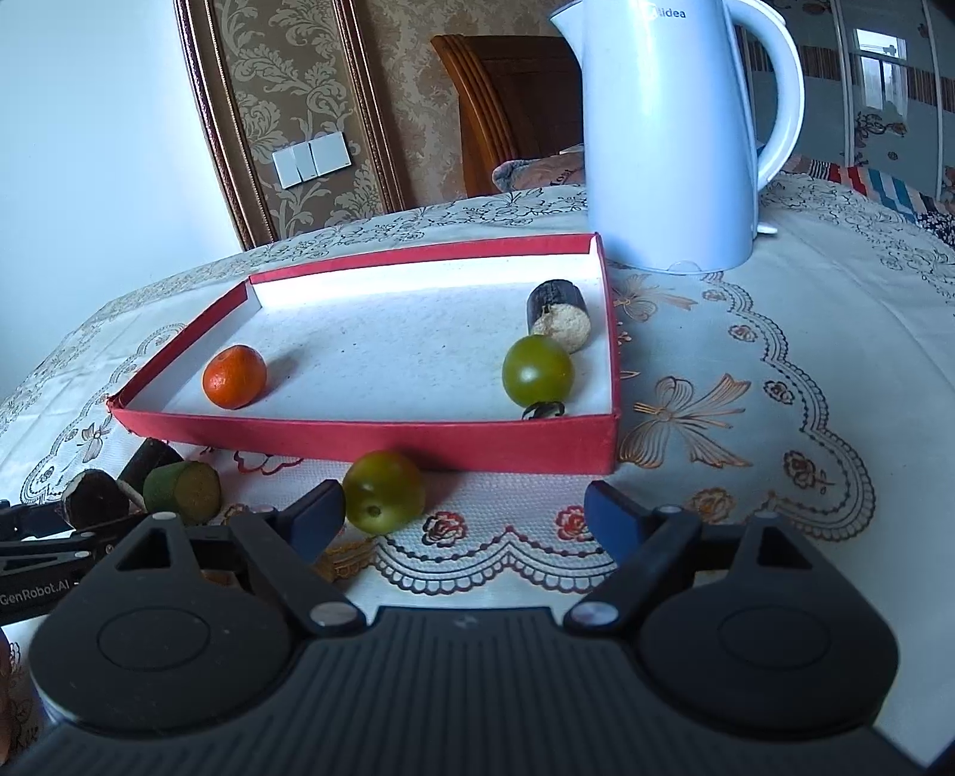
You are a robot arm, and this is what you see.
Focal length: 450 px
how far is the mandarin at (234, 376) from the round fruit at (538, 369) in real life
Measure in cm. Measured in 3D, the distance from the round fruit at (538, 369) to the mandarin at (234, 376) is 18.1 cm.
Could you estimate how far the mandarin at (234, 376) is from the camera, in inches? The camera is separated from the mandarin at (234, 376) by 9.7 in.
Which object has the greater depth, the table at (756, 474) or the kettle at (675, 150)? Of the table at (756, 474) and the kettle at (675, 150), the more remote from the camera is the kettle.
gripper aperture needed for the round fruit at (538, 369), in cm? The round fruit at (538, 369) is roughly 3.2 cm across.
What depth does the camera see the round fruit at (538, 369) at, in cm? Measured from the camera, the round fruit at (538, 369) is 19.2 cm away.
